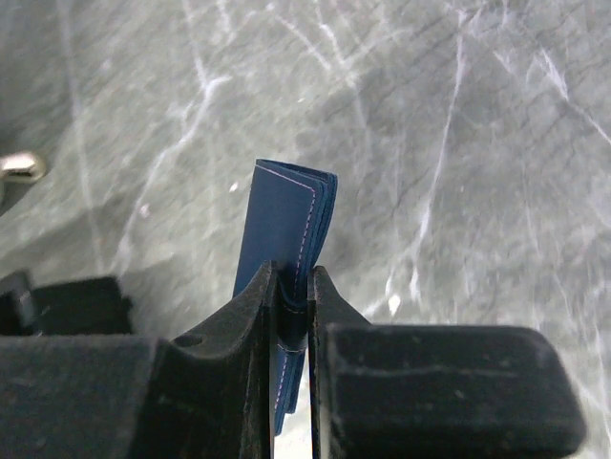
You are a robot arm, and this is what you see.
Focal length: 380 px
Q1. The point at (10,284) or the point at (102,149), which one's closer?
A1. The point at (10,284)

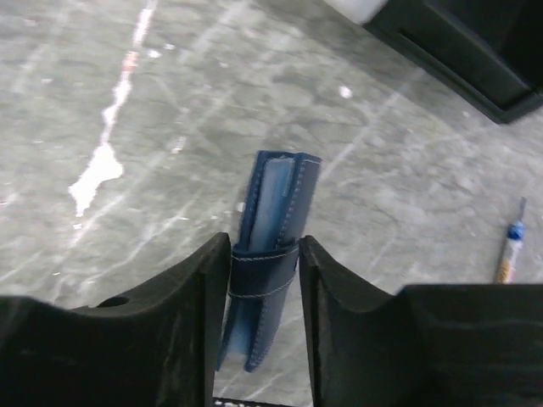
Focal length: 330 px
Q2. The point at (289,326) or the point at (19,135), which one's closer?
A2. The point at (19,135)

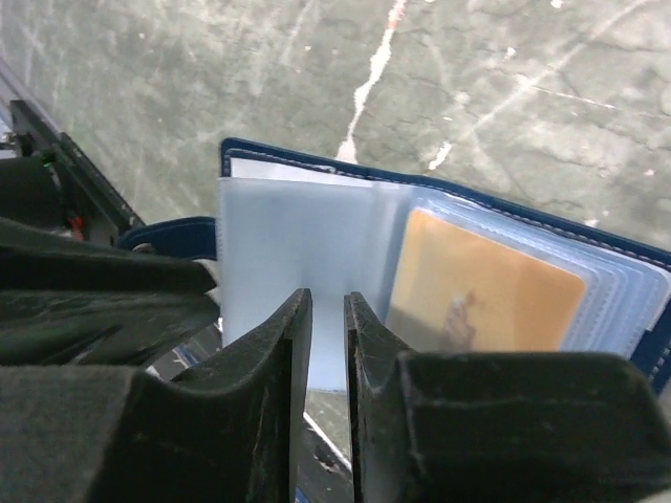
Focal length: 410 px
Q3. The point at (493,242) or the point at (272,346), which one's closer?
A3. The point at (272,346)

